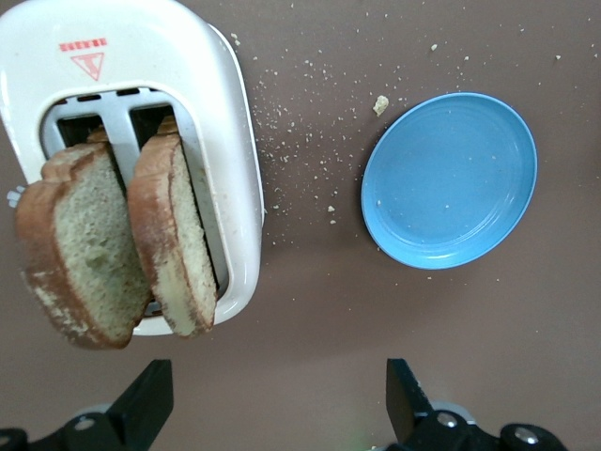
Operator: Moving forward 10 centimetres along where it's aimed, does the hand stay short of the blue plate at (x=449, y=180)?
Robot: Yes
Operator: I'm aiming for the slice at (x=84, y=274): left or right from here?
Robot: Left
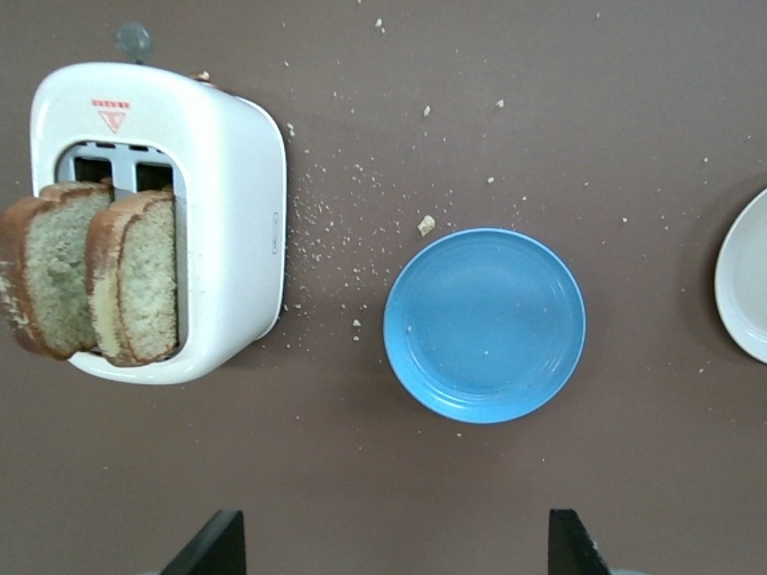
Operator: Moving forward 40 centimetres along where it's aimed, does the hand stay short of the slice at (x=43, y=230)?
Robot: No
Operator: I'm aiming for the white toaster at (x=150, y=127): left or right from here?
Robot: Left
